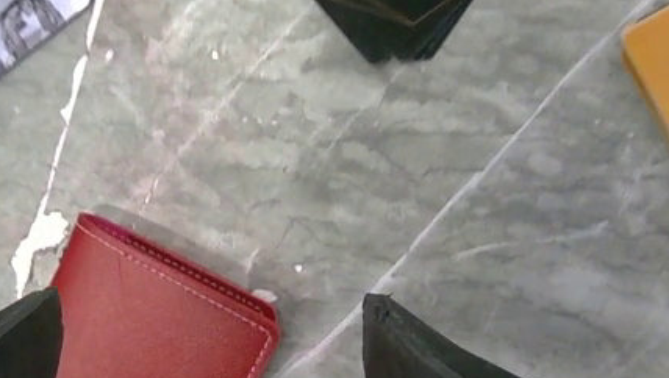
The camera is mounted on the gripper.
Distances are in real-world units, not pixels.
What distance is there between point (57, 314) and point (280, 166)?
10 cm
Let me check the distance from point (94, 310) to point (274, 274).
6 cm
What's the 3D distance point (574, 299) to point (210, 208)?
12 cm
